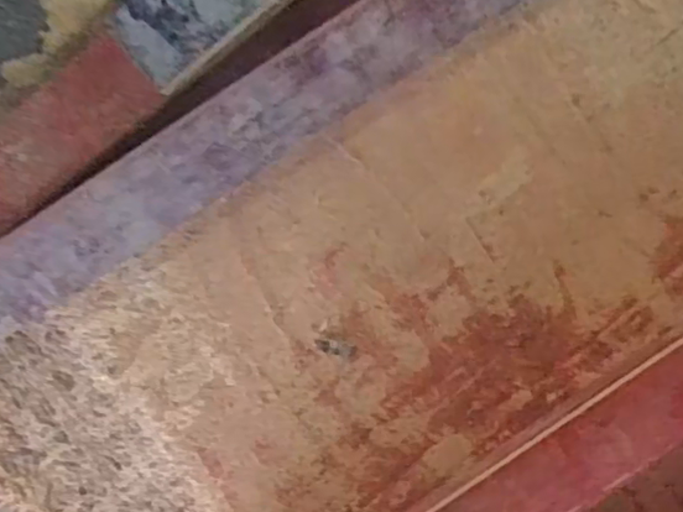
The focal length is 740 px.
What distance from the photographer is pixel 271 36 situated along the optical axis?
48.6 cm

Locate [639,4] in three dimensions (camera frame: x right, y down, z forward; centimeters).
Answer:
(18.4, -15.4, 45.5)

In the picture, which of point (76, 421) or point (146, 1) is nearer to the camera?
point (146, 1)

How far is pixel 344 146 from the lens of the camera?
0.492m

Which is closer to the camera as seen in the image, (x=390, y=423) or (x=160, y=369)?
(x=390, y=423)

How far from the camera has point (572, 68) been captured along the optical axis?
0.459 meters

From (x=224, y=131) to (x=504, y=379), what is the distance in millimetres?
226

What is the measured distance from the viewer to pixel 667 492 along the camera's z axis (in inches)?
16.55

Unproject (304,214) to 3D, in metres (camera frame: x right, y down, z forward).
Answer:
(-0.020, -0.024, 0.498)

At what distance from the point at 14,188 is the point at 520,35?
1.070ft

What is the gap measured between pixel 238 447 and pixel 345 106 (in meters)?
0.229

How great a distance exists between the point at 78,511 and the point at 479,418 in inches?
11.22

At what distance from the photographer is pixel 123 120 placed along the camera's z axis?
492 mm

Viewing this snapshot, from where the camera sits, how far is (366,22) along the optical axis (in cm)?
46.1

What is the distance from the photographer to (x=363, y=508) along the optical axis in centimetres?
47.1

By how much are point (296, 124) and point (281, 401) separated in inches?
6.90

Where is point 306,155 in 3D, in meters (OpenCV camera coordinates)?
(-0.018, -0.061, 0.495)

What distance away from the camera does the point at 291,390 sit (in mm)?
493

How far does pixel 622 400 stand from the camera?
0.377 metres

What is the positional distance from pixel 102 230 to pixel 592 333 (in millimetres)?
311
